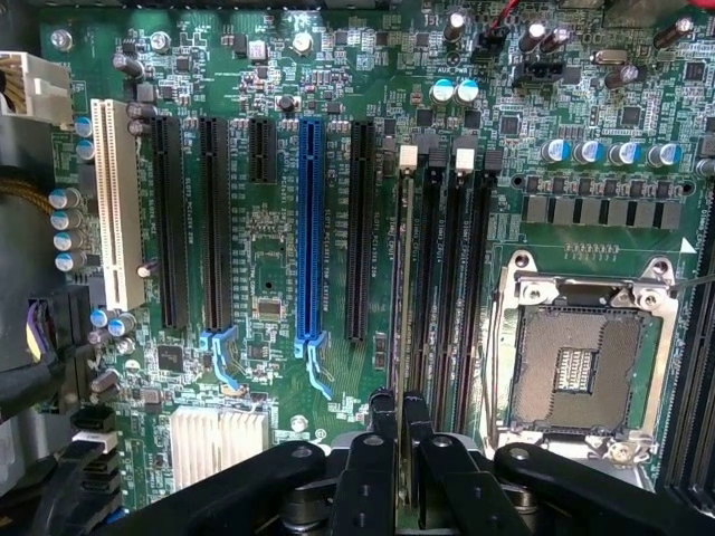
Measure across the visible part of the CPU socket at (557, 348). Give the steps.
True size ~ 7.7 cm
Edge pixels: (487, 339), (665, 364)
Size in the image = sqrt((665 - 487)**2 + (364 - 339)**2) = 180 px
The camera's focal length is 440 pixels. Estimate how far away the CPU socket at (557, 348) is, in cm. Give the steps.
Distance = focal length * true size / size in the image = 440 * 7.7 / 180 = 18.8 cm
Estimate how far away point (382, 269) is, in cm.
18.8
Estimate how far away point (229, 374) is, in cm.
20.3
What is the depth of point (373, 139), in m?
0.172
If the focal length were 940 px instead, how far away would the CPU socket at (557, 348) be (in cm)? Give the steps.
Distance = focal length * true size / size in the image = 940 * 7.7 / 180 = 40.2 cm
